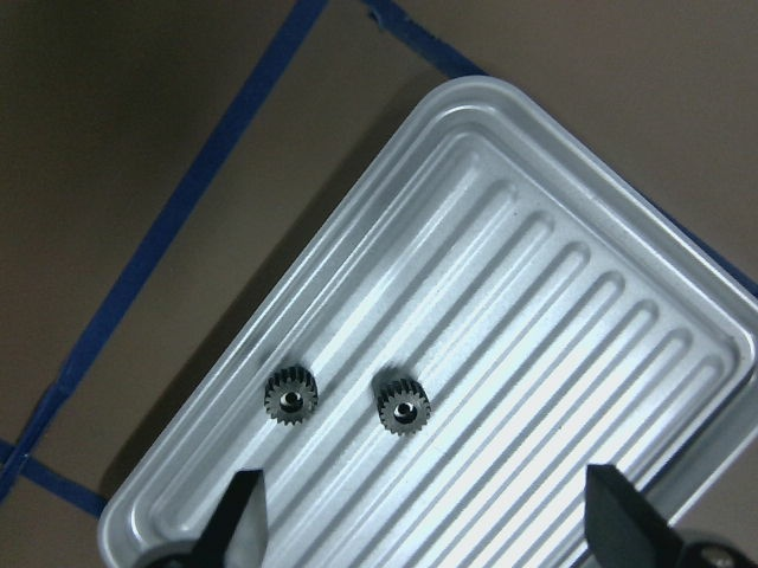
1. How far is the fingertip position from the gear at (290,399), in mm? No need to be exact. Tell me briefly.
roughly 83 millimetres
